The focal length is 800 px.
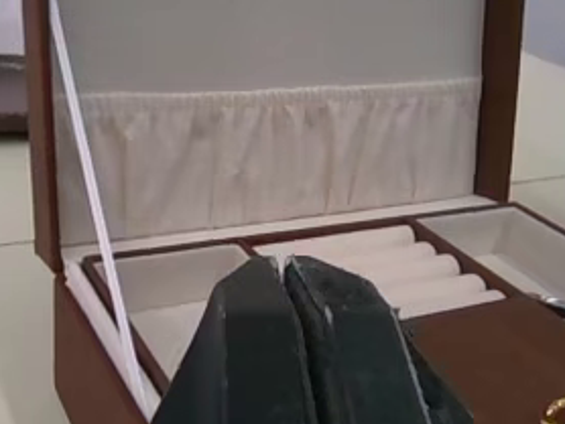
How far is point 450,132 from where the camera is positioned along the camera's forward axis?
395 mm

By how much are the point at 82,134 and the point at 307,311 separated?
185 mm

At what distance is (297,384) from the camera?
0.07m

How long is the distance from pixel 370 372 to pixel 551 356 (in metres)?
0.21

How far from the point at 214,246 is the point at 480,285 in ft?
0.34

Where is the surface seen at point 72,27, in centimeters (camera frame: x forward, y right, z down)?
(28.6, -7.7, -6.8)

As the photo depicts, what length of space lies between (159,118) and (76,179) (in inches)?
1.70

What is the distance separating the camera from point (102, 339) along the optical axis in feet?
0.83

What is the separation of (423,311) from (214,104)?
0.12 m

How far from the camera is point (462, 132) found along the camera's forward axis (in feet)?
1.31

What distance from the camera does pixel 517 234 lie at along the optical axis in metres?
0.39

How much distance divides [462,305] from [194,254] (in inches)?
3.98

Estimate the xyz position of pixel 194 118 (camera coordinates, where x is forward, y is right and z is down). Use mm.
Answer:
(322, -36, -38)

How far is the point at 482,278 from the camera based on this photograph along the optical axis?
0.32 meters

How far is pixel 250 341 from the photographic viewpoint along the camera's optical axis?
0.07 metres

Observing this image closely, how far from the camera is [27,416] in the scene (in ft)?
0.96

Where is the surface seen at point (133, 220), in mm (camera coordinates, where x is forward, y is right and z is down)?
(319, -60, 3)

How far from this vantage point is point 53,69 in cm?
27.5

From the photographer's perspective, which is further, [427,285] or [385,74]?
[385,74]
